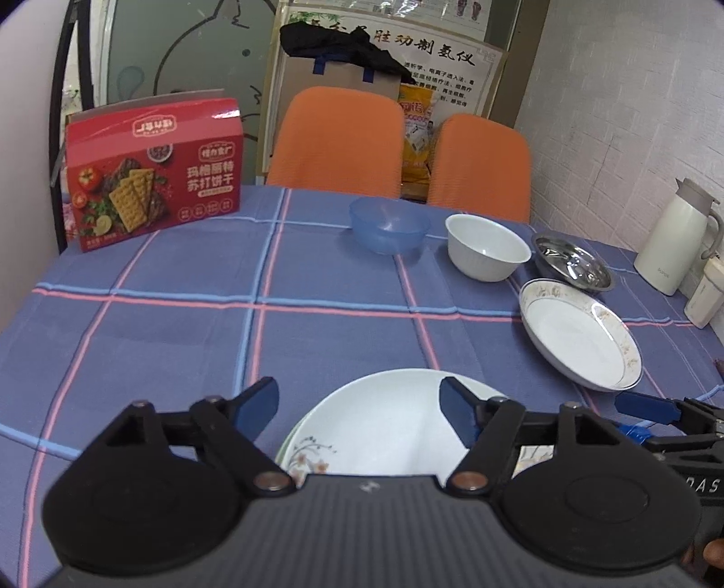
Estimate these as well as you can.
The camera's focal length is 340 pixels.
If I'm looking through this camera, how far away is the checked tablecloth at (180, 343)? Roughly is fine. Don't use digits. twenty-three centimetres
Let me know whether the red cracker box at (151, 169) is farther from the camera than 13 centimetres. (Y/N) Y
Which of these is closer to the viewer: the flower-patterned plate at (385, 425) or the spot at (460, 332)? the flower-patterned plate at (385, 425)
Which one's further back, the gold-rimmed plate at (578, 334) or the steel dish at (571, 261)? the steel dish
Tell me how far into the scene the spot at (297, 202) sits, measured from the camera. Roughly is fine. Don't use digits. forty-six centimetres
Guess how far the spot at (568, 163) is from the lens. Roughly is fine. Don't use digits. ninety-six centimetres
